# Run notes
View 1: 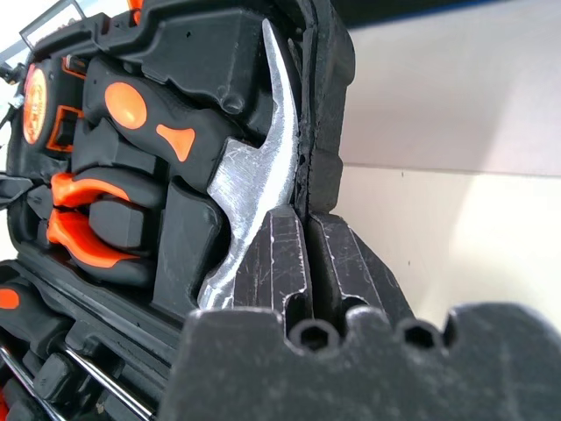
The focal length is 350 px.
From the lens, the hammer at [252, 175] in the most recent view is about 0.108 metres away.
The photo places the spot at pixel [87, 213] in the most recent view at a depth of 0.194 metres.
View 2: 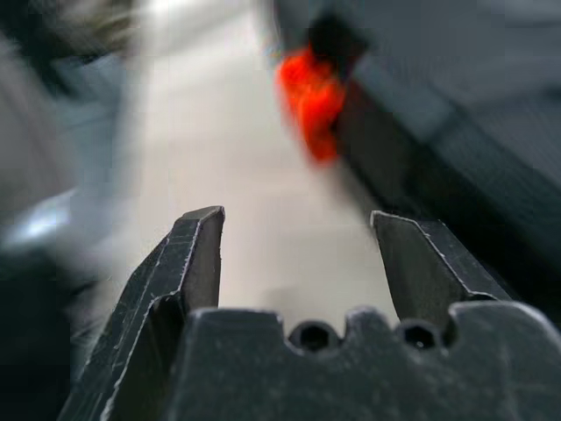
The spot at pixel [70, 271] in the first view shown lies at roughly 0.164 metres from the camera.
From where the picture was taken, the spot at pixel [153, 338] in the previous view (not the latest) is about 0.127 metres away.
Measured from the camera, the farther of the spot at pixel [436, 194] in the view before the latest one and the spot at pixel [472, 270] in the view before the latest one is the spot at pixel [436, 194] in the view before the latest one.
